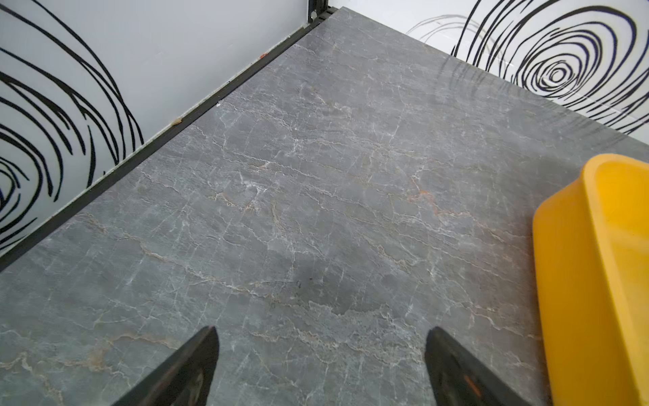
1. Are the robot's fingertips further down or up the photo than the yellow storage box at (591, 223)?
Down.
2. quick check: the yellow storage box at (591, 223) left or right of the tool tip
Right.
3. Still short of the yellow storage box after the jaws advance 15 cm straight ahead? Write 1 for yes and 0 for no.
0
